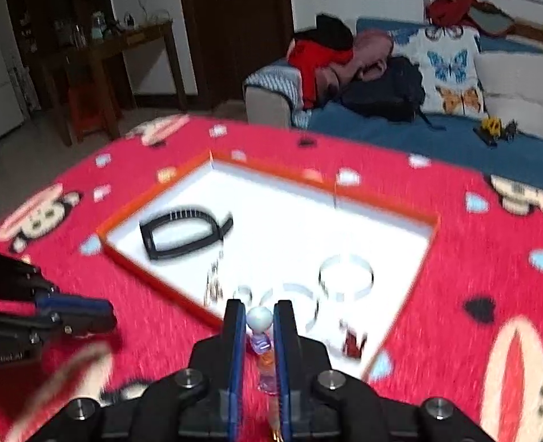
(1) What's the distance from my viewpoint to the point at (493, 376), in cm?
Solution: 20.8 cm
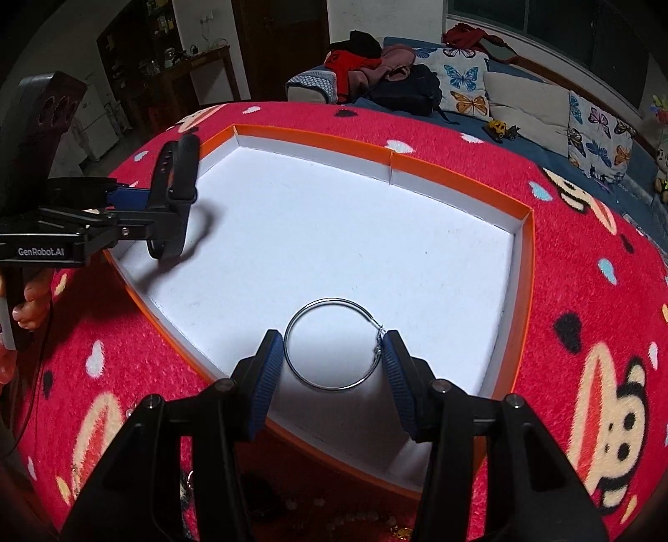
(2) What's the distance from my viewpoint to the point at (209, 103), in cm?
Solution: 209.9 cm
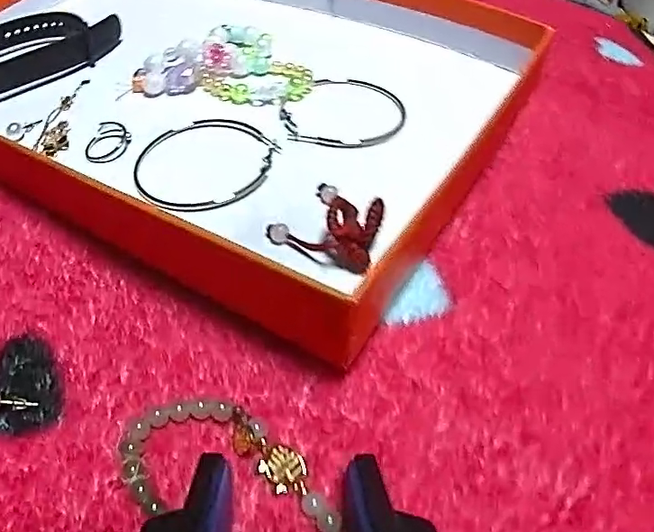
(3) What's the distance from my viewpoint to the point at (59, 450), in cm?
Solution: 12.2 cm
